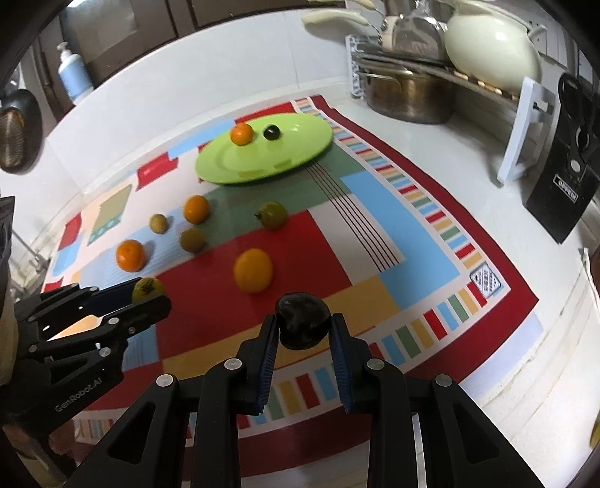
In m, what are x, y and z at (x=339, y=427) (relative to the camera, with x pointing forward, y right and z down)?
(0.124, 0.024, 0.113)

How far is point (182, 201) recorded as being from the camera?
0.298 meters

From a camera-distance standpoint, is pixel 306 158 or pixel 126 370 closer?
pixel 126 370

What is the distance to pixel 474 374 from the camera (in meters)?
0.122

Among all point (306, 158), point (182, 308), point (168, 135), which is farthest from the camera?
point (168, 135)

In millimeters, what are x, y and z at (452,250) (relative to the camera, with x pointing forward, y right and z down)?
(187, 142, -7)

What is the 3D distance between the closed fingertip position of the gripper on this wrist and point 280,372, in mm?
55

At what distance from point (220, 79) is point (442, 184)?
448mm

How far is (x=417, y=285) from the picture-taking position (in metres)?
0.175

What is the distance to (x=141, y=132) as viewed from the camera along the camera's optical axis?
352 mm

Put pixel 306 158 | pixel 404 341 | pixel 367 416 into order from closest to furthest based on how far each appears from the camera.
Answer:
pixel 367 416
pixel 404 341
pixel 306 158

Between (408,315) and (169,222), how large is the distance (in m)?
0.303

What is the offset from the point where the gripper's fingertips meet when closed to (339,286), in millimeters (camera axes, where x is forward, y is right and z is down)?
(58, 29, -14)

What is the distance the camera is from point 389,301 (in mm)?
172

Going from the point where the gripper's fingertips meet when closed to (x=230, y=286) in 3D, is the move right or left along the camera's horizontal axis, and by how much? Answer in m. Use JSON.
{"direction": "left", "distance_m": 0.068}

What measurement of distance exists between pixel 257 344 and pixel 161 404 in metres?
0.046

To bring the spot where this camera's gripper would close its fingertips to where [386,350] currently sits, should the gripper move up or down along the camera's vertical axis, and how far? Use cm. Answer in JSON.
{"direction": "down", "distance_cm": 3.0}

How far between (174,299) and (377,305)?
0.190m

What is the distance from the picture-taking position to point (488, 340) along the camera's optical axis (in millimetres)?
134

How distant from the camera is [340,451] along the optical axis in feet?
0.370

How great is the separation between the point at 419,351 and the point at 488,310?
0.256 feet

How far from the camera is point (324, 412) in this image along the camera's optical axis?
132mm

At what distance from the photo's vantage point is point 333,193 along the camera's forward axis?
0.827ft

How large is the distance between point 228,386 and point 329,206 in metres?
0.209

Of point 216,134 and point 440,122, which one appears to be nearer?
point 440,122

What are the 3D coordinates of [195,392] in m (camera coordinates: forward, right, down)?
(0.063, -0.037, 0.046)

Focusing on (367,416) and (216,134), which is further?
(216,134)
